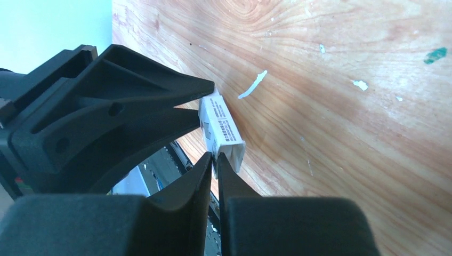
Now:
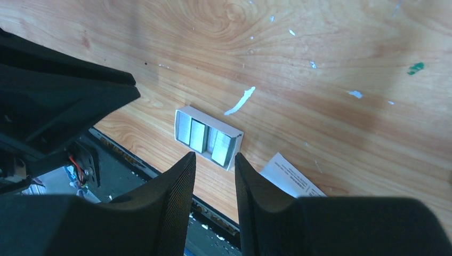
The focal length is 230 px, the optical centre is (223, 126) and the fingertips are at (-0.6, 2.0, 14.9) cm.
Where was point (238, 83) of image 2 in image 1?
[254, 66]
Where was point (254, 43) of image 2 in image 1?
[273, 24]
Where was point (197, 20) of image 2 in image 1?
[233, 2]
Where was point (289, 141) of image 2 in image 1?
[286, 133]
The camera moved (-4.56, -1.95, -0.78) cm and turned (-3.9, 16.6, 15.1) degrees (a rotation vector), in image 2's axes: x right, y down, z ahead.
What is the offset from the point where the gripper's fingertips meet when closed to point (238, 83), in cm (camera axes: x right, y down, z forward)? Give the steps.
In image 1: (254, 66)
Lens distortion: small
Without the rotation = (254, 66) rotated by (3.9, -16.6, -15.1) degrees = (168, 51)
Shift in x = 168 − 238 = -70 px
Pixels from centre = 168 − 223 = -55 px
Depth = (focal length × move right − pixels from centre × move ahead) / shift = (230 × (-4.56) − (-55) × (-0.78)) / (-70) = (-1048.8 − 42.9) / (-70) = -1091.7 / (-70) = 15.6 cm
Right of the camera = (x − centre x) × depth / focal length = (238 − 223) × 15.6 / 230 = 1.0 cm
Down from the camera = (y − centre y) × depth / focal length = (83 − 126) × 15.6 / 230 = -2.9 cm
Offset = (right, down, depth) − fingertips = (1.0, -2.9, 15.6) − (-0.6, 2.0, 14.9) = (1.6, -4.9, 0.7) cm
Would the fingertips close on that exact spot? no
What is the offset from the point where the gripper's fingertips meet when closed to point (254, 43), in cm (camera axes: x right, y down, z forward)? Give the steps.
In image 1: (273, 24)
Lens distortion: small
Without the rotation = (273, 24) rotated by (3.9, -16.6, -15.1) degrees = (176, 4)
Shift in x = 176 − 254 = -78 px
Pixels from centre = 176 − 223 = -47 px
Depth = (focal length × move right − pixels from centre × move ahead) / shift = (230 × (-4.56) − (-47) × (-0.78)) / (-78) = (-1048.8 − 36.66) / (-78) = -1085.46 / (-78) = 13.9 cm
Right of the camera = (x − centre x) × depth / focal length = (254 − 223) × 13.9 / 230 = 1.9 cm
Down from the camera = (y − centre y) × depth / focal length = (43 − 126) × 13.9 / 230 = -5.0 cm
Offset = (right, down, depth) − fingertips = (1.9, -5.0, 13.9) − (-0.6, 2.0, 14.9) = (2.5, -7.0, -1.0) cm
Would the fingertips close on that exact spot? no
